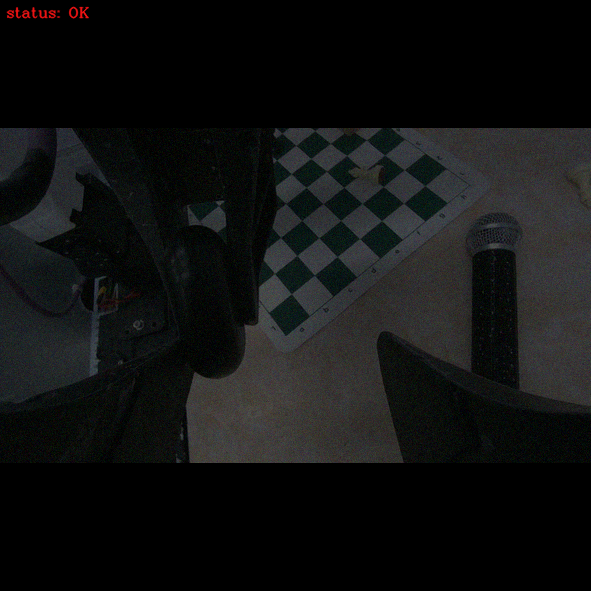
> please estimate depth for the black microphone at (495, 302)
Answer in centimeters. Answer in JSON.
{"answer_cm": 29.3}
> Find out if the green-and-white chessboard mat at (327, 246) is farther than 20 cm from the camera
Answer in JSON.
{"answer": true}
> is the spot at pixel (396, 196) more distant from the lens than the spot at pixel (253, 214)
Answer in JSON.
{"answer": true}
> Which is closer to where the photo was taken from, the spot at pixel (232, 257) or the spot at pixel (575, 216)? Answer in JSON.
{"answer": "spot at pixel (232, 257)"}
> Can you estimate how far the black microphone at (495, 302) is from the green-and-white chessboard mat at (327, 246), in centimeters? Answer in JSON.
{"answer_cm": 19.4}
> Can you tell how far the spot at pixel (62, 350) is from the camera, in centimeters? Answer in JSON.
{"answer_cm": 41.7}
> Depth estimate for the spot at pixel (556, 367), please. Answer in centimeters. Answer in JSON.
{"answer_cm": 29.5}
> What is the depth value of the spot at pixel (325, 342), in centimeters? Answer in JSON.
{"answer_cm": 35.1}
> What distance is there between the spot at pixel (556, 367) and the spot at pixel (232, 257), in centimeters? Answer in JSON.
{"answer_cm": 34.1}
